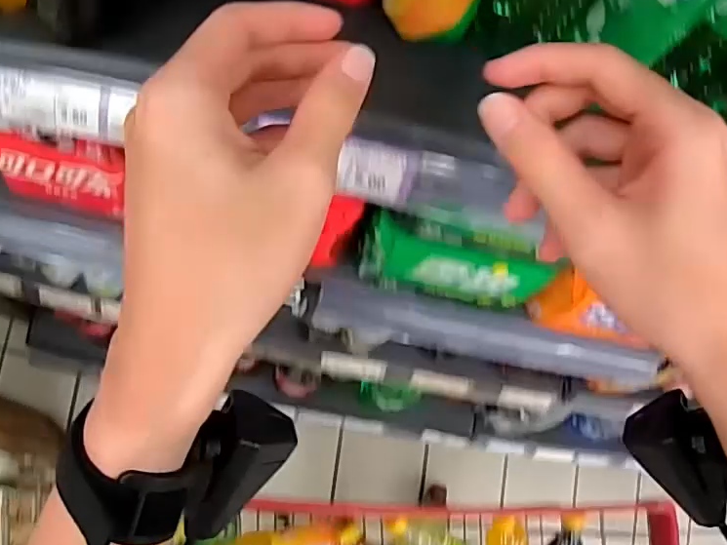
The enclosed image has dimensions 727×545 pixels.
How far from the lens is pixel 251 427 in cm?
23.7

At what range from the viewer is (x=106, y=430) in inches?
7.45

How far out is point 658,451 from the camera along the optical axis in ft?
0.763

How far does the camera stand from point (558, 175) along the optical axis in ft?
0.632

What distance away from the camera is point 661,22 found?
31.2cm

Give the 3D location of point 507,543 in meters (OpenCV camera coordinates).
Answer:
(0.190, 0.365, 0.737)

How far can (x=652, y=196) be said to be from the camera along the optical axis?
0.180 metres

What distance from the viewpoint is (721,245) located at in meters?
0.170

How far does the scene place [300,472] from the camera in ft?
4.174

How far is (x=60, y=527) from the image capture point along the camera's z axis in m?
0.220

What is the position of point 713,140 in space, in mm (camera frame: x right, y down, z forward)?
(112, -44, 168)
